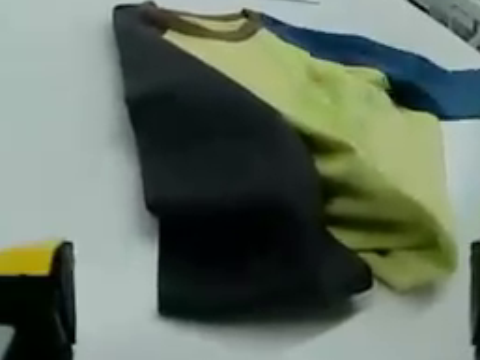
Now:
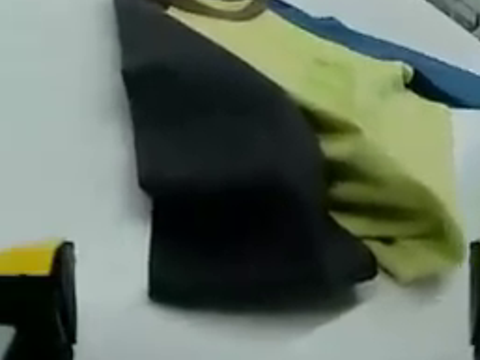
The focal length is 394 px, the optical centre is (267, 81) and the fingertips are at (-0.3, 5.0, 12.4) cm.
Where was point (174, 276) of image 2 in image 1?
[182, 292]
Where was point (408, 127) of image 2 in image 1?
[399, 142]
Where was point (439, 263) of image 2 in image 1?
[434, 272]
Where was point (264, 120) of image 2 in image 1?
[262, 143]
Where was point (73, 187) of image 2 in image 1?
[77, 202]
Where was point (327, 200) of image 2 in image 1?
[324, 216]
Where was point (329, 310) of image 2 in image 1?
[328, 320]
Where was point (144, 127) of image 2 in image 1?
[149, 153]
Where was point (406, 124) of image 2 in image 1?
[397, 138]
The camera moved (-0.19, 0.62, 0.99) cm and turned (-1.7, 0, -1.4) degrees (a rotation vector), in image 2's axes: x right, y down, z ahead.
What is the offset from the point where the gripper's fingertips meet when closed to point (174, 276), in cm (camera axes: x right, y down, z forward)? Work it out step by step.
Match in image 1: (182, 292)
Lens distortion: too large to triangulate
Depth ≈ 14.4 cm
Right of the camera ≈ -3.8 cm
Down from the camera ≈ 8.0 cm
From the fingertips = (right, down, depth) − fingertips = (-3.8, 8.0, 14.4) − (-0.3, 5.0, 12.4) = (-3.5, 3.0, 2.0) cm
Between the fingers? no
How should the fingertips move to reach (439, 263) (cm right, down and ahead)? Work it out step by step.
Match in image 1: (434, 272)
Lens distortion: noticeable, but triangulation still works here
Corrected for the turn = (434, 272) rotated by (1.7, 0, 1.4) degrees = (427, 262)
Shift in x = 427 − 439 = -12 px
Pixels from centre = 427 − 267 = 160 px
Depth = (focal length × move right − pixels from centre × move ahead) / shift = (394 × (-0.19) − 160 × 0.99) / (-12) = (-74.86 − 158.4) / (-12) = -233.26 / (-12) = 19.4 cm
Right of the camera ≈ 9.9 cm
Down from the camera ≈ 10.6 cm
From the fingertips = (right, down, depth) − fingertips = (9.9, 10.6, 19.4) − (-0.3, 5.0, 12.4) = (10.2, 5.6, 7.0) cm
Between the fingers? no
